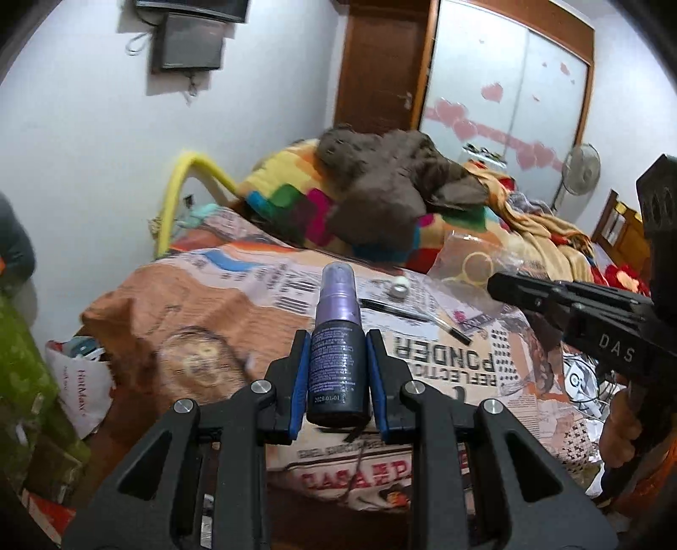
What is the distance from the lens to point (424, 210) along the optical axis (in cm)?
52.0

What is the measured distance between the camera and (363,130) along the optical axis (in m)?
2.577

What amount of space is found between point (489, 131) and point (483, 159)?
0.459m

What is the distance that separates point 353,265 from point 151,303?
1.329 feet

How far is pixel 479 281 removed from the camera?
0.502 feet

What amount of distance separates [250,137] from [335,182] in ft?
3.836

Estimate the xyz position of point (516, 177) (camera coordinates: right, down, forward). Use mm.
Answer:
(1573, -839, 1794)

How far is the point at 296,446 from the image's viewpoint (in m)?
0.289

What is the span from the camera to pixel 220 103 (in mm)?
1110

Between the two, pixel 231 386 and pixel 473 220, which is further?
pixel 473 220

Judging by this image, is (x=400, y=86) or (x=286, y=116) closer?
(x=286, y=116)

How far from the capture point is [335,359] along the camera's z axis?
0.098 m

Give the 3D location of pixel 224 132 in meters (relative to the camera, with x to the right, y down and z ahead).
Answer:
(-0.671, -0.816, 1.248)

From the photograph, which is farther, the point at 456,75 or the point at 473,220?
the point at 456,75

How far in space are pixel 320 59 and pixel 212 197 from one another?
6.014 ft

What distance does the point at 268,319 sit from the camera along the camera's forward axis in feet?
1.366

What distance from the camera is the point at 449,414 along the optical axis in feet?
0.204

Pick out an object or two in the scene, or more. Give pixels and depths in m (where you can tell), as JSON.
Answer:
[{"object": "white plastic bag", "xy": [81, 385]}, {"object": "fan", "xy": [580, 169]}, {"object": "white tape roll", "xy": [399, 288], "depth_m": 0.473}, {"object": "brown jacket", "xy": [389, 186], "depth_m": 0.519}, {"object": "newspaper-print bedspread", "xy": [237, 305], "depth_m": 0.412}, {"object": "purple cap", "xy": [338, 298], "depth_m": 0.127}]
